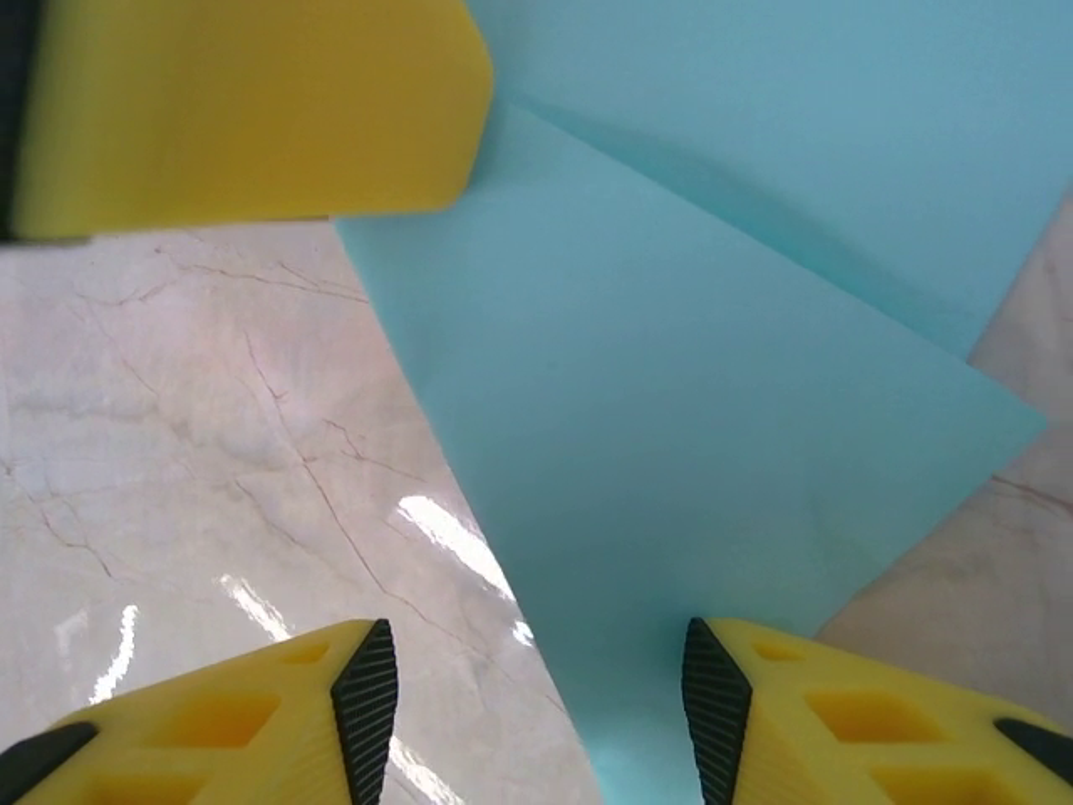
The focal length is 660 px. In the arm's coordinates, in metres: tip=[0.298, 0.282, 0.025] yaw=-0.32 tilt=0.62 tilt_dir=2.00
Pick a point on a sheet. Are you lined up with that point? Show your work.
Sheet: pixel (721, 386)
Going straight down, the gripper lands at: (577, 622)
Gap right in the image ≈ 0.023 m
Gap up in the image ≈ 0.037 m
Image right, in the arm's axes = (cos(yaw), sin(yaw)) = (cos(-0.32), sin(-0.32)) = (0.949, -0.315)
Image up, in the arm's axes = (-sin(yaw), cos(yaw)) = (0.315, 0.949)
Move = gap right × image right + gap up × image up = 0.023 × (0.949, -0.315) + 0.037 × (0.315, 0.949) = (0.033, 0.028) m
Goal = tip + move = (0.298, 0.282) + (0.033, 0.028) = (0.331, 0.310) m
Length of the move = √(0.033² + 0.028²) = 0.043 m
Lined up (within 0.02 m)? 0.043 ≥ 0.02, so no
